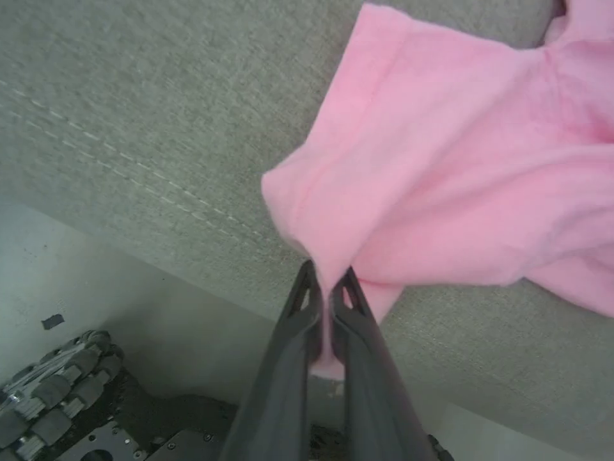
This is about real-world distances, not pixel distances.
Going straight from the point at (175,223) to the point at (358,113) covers ninety millimetres.
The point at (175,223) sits one hundred thirty-nine millimetres from the camera.
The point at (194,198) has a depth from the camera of one hundred thirty-nine millimetres.
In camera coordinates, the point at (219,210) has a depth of one hundred forty-two millimetres.
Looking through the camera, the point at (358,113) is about one hundred twenty-eight millimetres away.
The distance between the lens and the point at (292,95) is one hundred thirty-seven millimetres.
